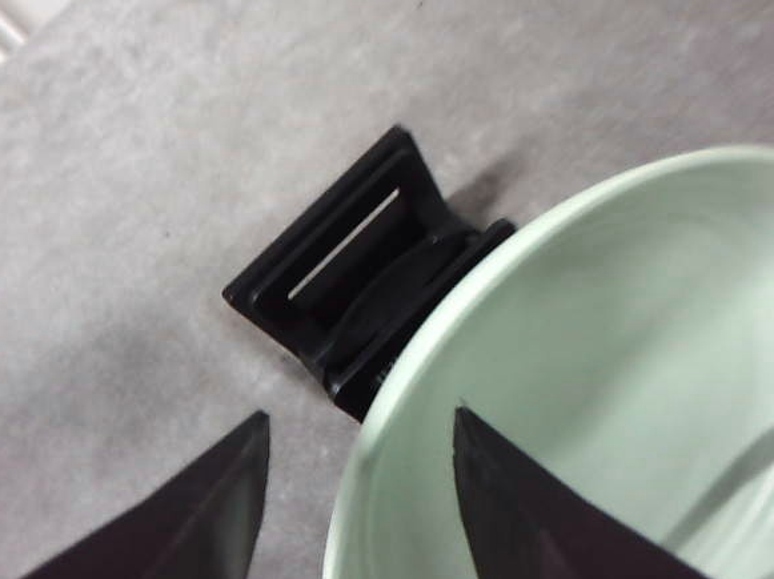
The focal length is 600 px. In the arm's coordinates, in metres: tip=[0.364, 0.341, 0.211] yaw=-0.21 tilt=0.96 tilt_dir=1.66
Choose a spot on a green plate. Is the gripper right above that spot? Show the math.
Green plate: at (588, 369)
Going straight down, the gripper lands at: (373, 437)
Error right in the picture: about 0.045 m
Error up in the picture: about 0.031 m
Picture right, in the arm's axes = (cos(yaw), sin(yaw)) = (cos(-0.21), sin(-0.21)) = (0.978, -0.208)
Picture up, in the arm's axes = (-sin(yaw), cos(yaw)) = (0.208, 0.978)
Move = error right * picture right + error up * picture up = 0.045 * (0.978, -0.208) + 0.031 * (0.208, 0.978) = (0.050, 0.021) m
Target = tip + move = (0.364, 0.341) + (0.050, 0.021) = (0.414, 0.362) m
Length of the move = sqrt(0.050^2 + 0.021^2) = 0.054 m
Lined up (within 0.02 m)? 0.054 >= 0.02, so no
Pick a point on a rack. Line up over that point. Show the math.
Rack: at (323, 274)
Going straight down, the gripper lands at: (373, 437)
Error right in the picture: about -0.065 m
Error up in the picture: about 0.115 m
Picture right, in the arm's axes = (cos(yaw), sin(yaw)) = (cos(-0.21), sin(-0.21)) = (0.978, -0.208)
Picture up, in the arm's axes = (-sin(yaw), cos(yaw)) = (0.208, 0.978)
Move = error right * picture right + error up * picture up = -0.065 * (0.978, -0.208) + 0.115 * (0.208, 0.978) = (-0.040, 0.126) m
Target = tip + move = (0.364, 0.341) + (-0.040, 0.126) = (0.324, 0.467) m
Length of the move = sqrt((-0.040)^2 + 0.126^2) = 0.132 m
Lined up already (within 0.02 m)? 0.132 >= 0.02, so no
